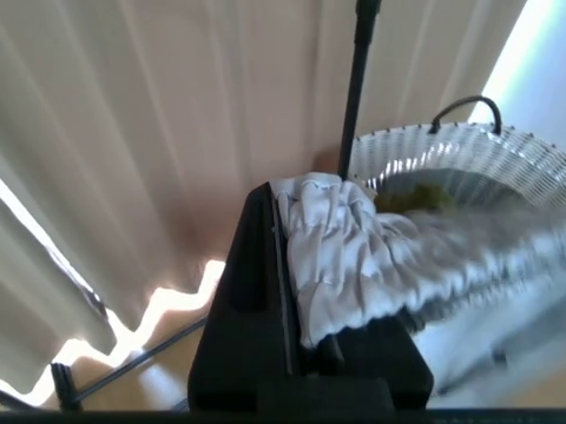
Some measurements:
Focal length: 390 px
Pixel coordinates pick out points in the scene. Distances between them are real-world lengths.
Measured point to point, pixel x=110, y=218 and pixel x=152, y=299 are 14.5 in apart.
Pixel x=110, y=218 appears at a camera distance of 29.7 in.
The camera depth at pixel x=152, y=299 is 41.1 in.
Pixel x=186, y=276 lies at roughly 40.5 in from the camera.
